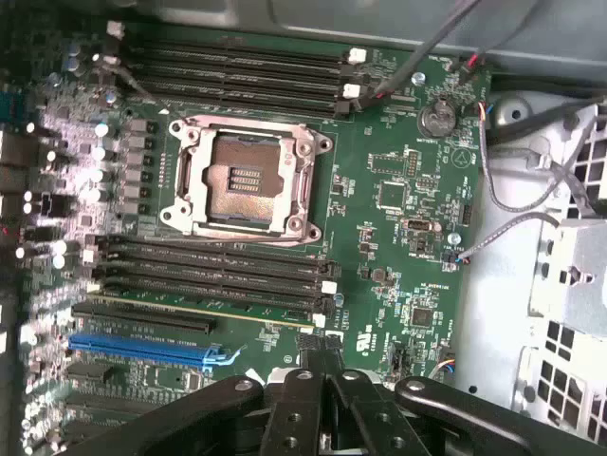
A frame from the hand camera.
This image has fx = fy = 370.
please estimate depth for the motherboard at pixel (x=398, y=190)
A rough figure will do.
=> Approximately 24 cm.
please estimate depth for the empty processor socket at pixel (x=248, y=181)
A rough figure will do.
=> Approximately 24 cm.
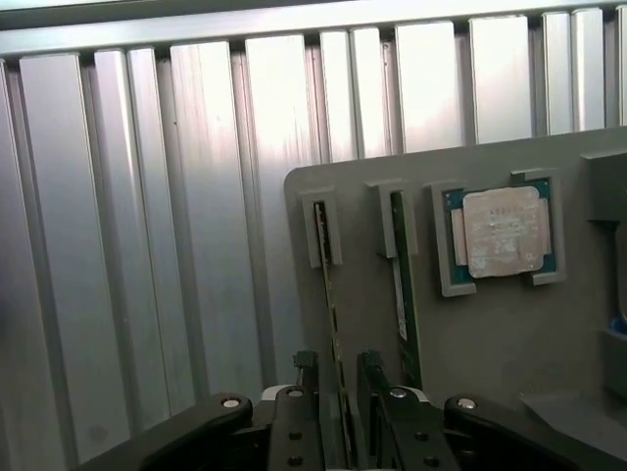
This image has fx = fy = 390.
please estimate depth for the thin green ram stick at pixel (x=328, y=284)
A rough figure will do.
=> Approximately 19 cm.
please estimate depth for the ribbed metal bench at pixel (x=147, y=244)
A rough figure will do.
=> Approximately 21 cm.
